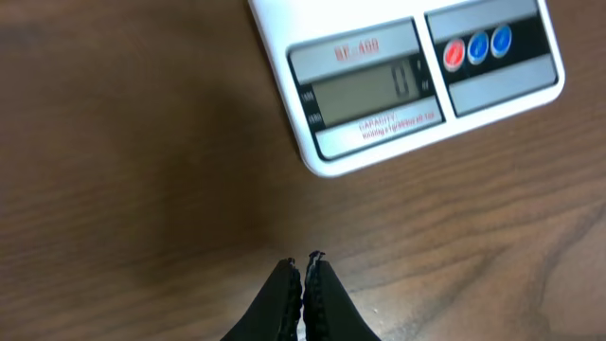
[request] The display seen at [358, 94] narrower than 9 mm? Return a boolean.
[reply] False
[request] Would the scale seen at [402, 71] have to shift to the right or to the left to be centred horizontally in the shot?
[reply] left
